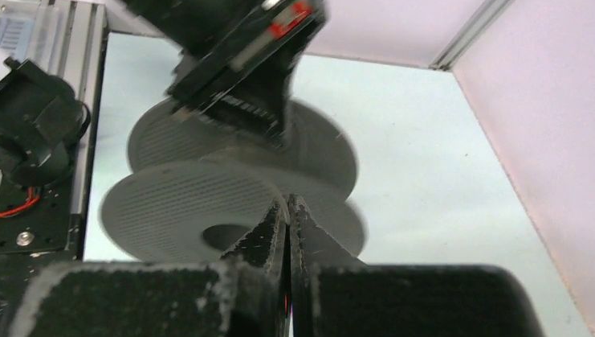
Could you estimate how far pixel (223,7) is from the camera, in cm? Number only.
16.7
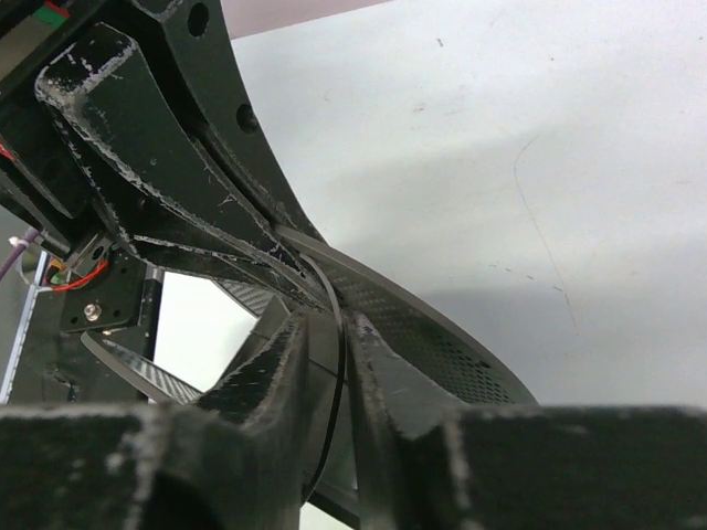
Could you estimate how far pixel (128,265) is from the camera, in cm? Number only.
40.4
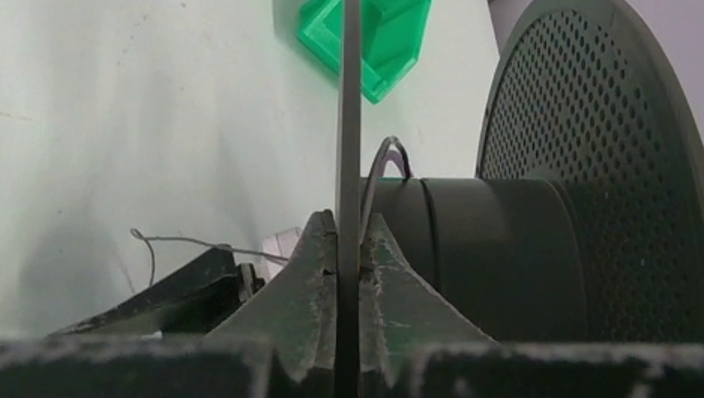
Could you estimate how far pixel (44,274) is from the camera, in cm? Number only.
44.3
